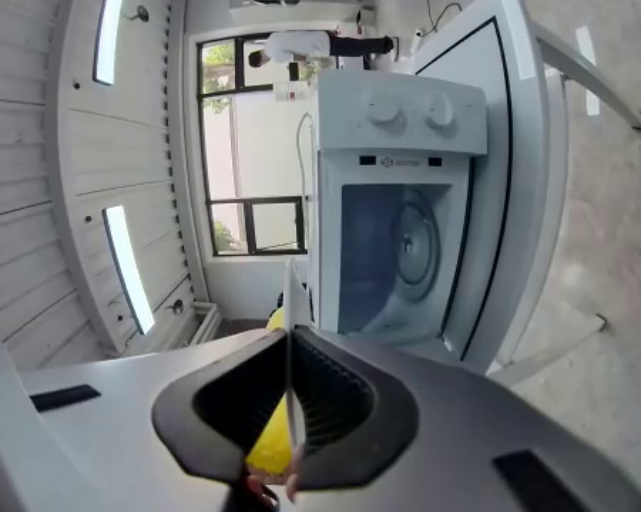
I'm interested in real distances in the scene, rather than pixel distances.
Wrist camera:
**Question:** Give me the direct distance from pixel <140, 127> to pixel <237, 127>. Use a full sentence.
**Answer:** The real-world distance between pixel <140, 127> and pixel <237, 127> is approximately 142 cm.

**Question:** How far off is pixel <163, 265> from whoever took this picture? Tell me briefly.
**Answer:** Along the camera's viewing axis, pixel <163, 265> is 253 cm out.

**Question:** Taking pixel <396, 278> as the closer one, how much farther is pixel <295, 219>? Use a full sentence.
**Answer:** Pixel <295, 219> is farther from the camera than pixel <396, 278> by 292 cm.

